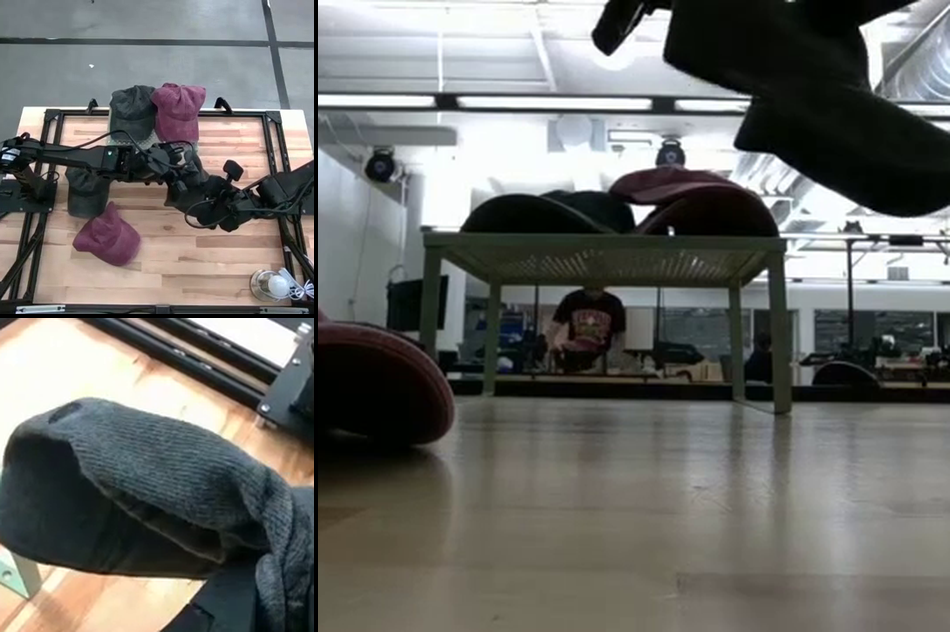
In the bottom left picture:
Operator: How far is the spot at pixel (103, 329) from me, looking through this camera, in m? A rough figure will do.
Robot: 0.58 meters
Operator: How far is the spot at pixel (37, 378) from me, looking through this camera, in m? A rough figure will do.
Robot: 0.52 meters
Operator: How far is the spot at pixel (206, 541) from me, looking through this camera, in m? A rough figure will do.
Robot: 0.11 meters
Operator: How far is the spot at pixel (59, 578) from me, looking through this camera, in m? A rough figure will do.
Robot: 0.39 meters
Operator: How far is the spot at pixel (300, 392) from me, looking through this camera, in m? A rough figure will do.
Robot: 0.51 meters
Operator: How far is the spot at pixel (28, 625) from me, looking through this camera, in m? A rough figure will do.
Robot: 0.36 meters
